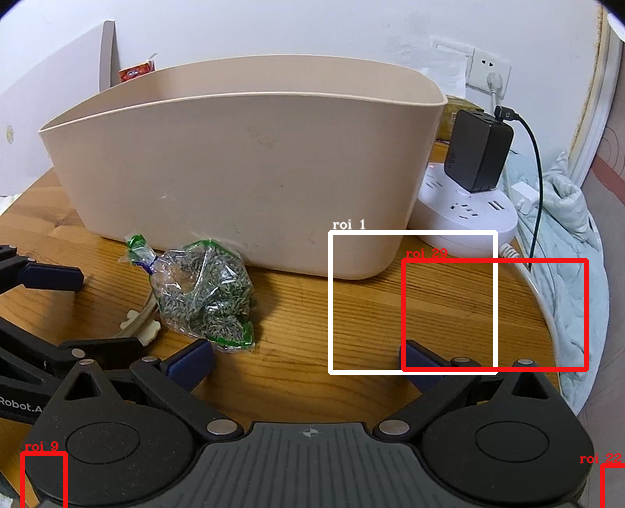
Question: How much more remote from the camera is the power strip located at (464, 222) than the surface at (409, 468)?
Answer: The power strip located at (464, 222) is farther by 15.2 cm.

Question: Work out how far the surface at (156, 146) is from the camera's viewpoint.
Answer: It's 12.0 cm away.

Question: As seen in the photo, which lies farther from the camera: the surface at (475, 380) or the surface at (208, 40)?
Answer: I'd go with the surface at (208, 40).

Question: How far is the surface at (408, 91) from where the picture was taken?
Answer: Around 21.8 cm.

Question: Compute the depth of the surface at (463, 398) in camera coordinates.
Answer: Estimated at 7.3 cm.

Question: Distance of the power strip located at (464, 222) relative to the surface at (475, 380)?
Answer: Looks like 15.4 cm.

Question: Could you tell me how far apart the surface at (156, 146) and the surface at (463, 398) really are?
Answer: ~16.4 cm

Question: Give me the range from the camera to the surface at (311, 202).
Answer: The camera is 13.6 cm from the surface at (311, 202).

